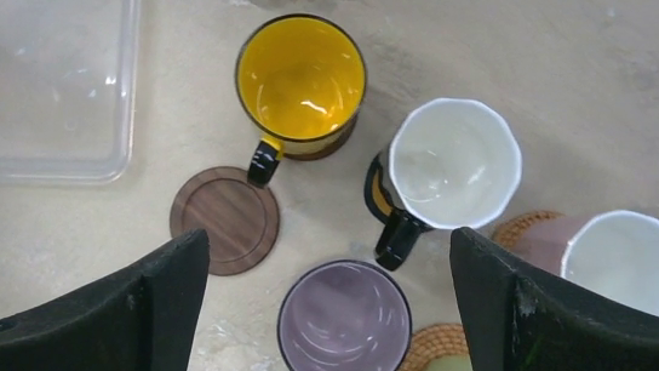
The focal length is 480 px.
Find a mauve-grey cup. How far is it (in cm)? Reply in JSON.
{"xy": [344, 315], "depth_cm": 39.0}
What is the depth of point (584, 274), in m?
0.377
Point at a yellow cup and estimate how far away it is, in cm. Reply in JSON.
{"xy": [302, 73], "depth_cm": 39.8}
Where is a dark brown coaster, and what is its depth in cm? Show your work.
Pixel: (236, 212)
Endpoints: (188, 181), (265, 256)
Span in the image = sqrt((265 - 188)^2 + (256 - 181)^2) = 107 px
Real span ≈ 9.0 cm
Distance from the camera = focal length * real span / span in the image = 480 * 9.0 / 107 = 40.4 cm
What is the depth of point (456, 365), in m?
0.356
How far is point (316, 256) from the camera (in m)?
0.402
